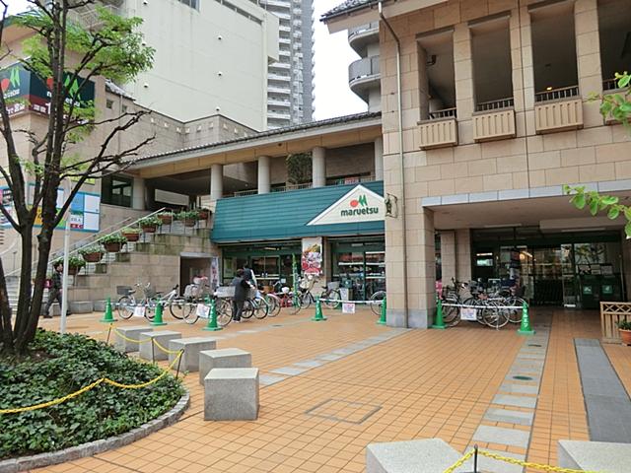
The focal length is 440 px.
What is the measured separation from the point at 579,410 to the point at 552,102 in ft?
26.3

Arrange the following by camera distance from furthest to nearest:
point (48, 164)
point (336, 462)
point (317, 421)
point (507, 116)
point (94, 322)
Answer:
point (94, 322)
point (507, 116)
point (48, 164)
point (317, 421)
point (336, 462)

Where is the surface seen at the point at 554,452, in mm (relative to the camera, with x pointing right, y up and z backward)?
(2191, -1983, -4059)

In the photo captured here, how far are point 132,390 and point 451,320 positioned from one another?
32.6 ft

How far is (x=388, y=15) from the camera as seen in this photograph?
40.3ft

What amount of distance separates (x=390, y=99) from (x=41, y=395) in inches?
444

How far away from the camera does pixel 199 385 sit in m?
6.40

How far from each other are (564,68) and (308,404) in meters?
14.8

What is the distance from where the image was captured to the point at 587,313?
15.0 metres

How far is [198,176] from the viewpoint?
26.4 m

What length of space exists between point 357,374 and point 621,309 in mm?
6749

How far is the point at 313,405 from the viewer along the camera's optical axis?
5508 millimetres

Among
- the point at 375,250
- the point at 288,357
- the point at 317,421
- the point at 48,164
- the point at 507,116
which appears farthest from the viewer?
the point at 375,250

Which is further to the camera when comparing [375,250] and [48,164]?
[375,250]

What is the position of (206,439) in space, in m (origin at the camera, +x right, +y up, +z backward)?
(-1.09, -2.03, -4.44)

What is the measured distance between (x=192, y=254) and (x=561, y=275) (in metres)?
16.1

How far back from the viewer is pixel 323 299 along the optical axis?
55.5 ft

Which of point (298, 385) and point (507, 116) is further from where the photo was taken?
point (507, 116)

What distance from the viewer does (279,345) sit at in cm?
963

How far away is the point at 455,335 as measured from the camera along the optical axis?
35.9 feet

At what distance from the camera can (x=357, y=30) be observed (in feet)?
95.3

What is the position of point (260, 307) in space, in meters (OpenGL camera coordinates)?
(-1.81, -2.36, -14.64)

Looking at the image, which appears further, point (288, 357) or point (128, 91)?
point (128, 91)
